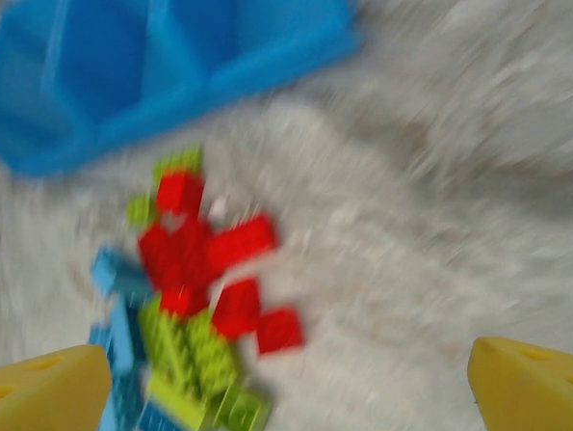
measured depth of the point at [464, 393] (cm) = 23.9
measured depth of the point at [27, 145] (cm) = 49.5
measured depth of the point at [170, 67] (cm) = 48.2
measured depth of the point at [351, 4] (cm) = 38.1
